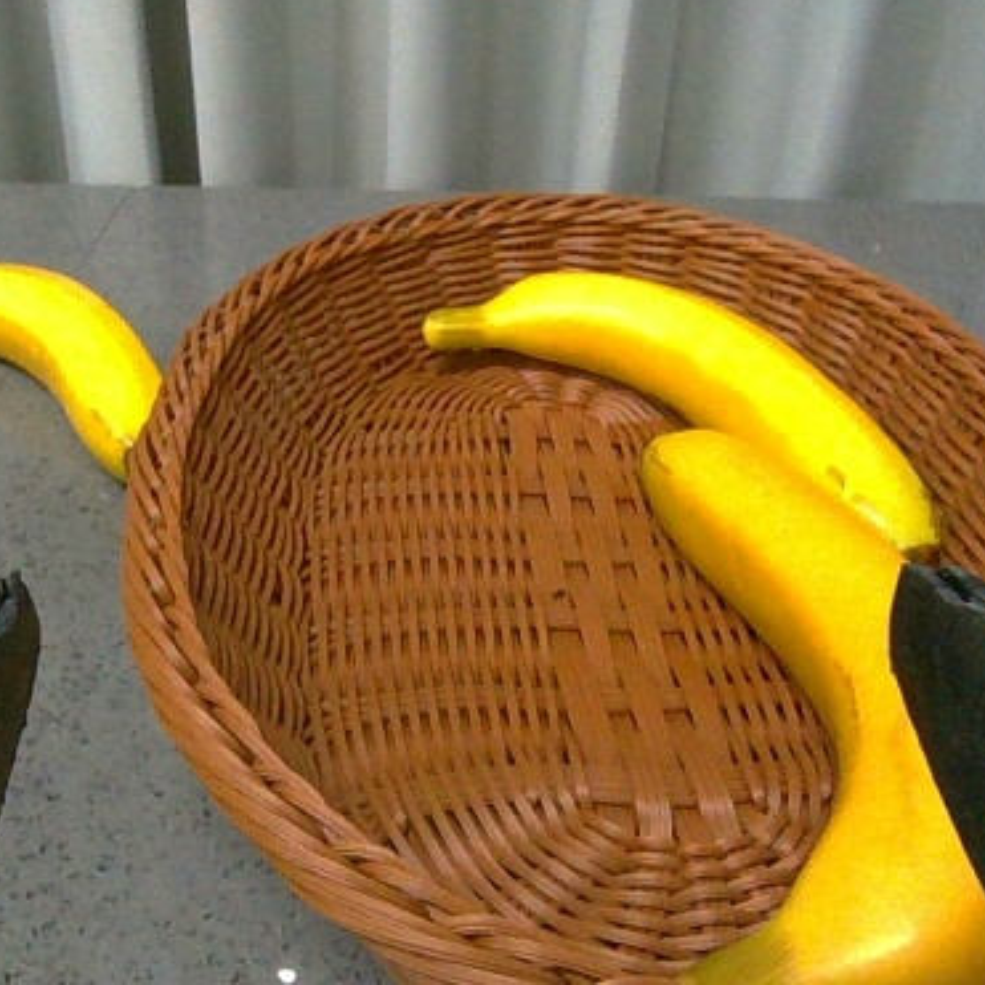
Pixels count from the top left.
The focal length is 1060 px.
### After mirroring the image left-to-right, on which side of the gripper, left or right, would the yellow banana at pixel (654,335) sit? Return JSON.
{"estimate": "left"}

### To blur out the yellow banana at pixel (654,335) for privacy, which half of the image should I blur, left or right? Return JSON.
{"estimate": "right"}

